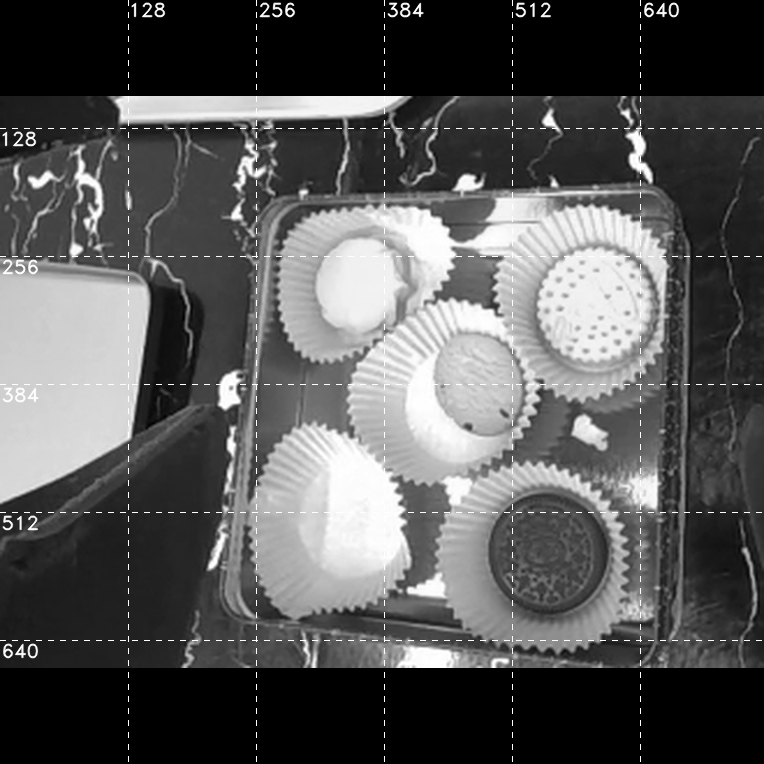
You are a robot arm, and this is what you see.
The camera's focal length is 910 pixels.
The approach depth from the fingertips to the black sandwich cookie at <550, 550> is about 7 cm.
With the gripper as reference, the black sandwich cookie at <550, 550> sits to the right.
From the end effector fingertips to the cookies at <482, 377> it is 21 cm.
